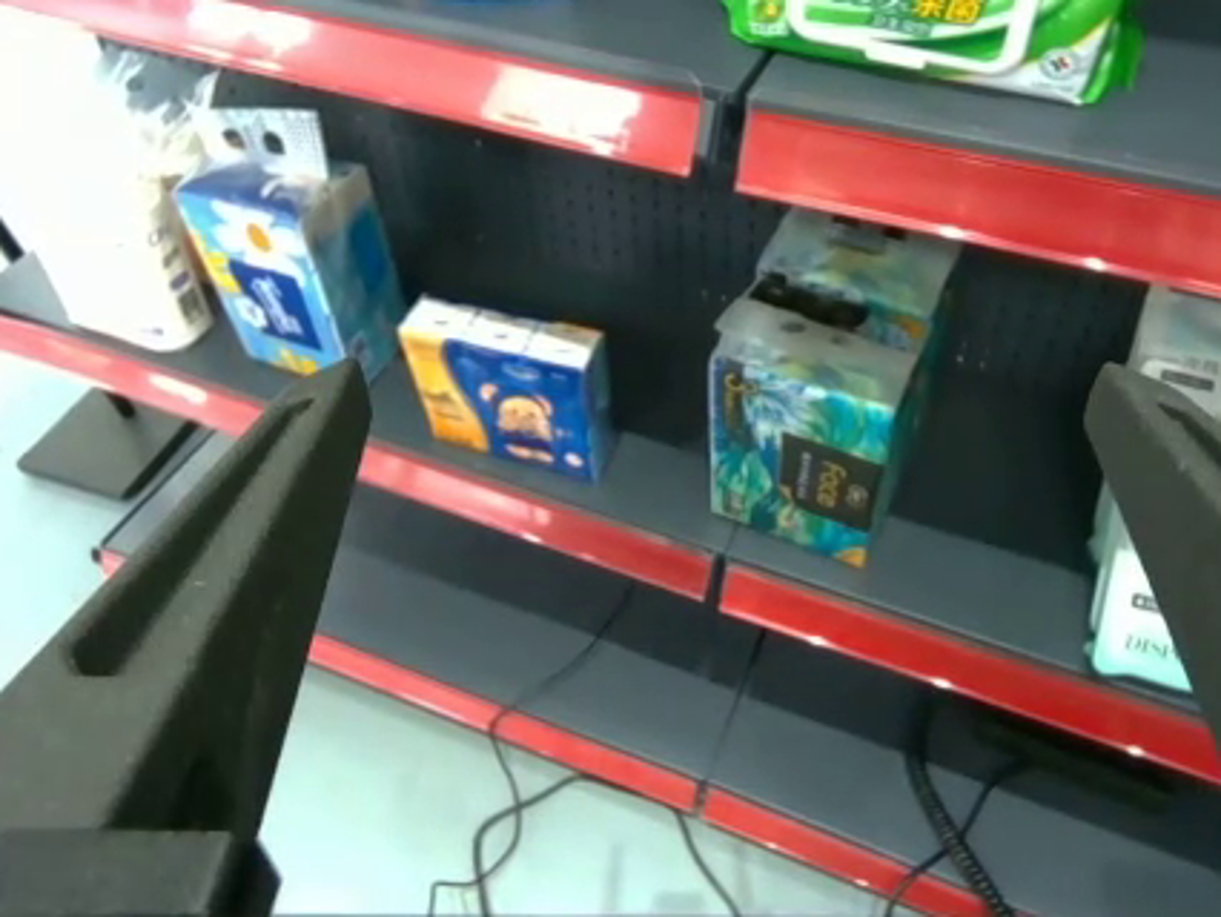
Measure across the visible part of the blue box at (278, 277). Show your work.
True size ≈ 14.9 cm
Opposite edges: (220, 294), (385, 246)
Size in the image = √((385 − 220)² + (294 − 246)²) = 172 px
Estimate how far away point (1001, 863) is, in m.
0.916
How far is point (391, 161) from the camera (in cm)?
94.7
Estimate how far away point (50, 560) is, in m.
1.303
